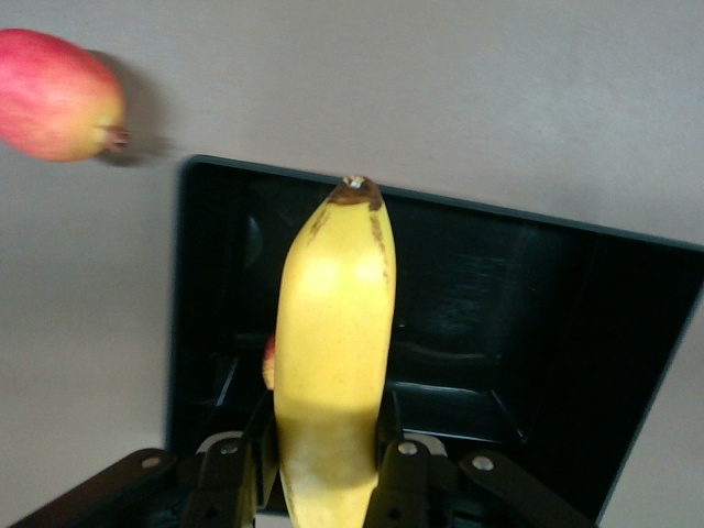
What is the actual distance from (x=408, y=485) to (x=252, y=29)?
0.308 meters

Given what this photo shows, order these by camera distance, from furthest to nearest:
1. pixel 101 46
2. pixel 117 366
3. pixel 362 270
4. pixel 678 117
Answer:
pixel 117 366
pixel 678 117
pixel 101 46
pixel 362 270

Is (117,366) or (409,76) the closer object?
(409,76)

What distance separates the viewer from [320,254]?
12.3 cm

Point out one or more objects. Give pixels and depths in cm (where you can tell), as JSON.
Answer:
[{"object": "box", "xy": [209, 308], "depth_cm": 32.0}, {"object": "apple", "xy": [267, 364]}, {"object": "banana", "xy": [336, 331], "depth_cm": 12.7}]

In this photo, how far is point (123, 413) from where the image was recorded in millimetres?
390

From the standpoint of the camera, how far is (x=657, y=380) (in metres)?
0.286

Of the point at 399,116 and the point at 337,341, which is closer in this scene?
the point at 337,341

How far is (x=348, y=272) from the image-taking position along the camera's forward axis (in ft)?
0.403

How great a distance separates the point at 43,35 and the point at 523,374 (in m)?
0.436

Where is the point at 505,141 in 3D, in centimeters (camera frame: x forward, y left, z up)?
(32.6, -11.5, 9.8)

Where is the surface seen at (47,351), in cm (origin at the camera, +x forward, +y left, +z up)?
(36.9, 26.9, -7.2)

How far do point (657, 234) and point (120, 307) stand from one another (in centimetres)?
45.6

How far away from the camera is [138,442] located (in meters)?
0.401

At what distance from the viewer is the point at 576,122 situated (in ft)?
1.061

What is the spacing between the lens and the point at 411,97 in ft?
1.030

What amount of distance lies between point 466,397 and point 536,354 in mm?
74

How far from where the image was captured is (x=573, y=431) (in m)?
0.352
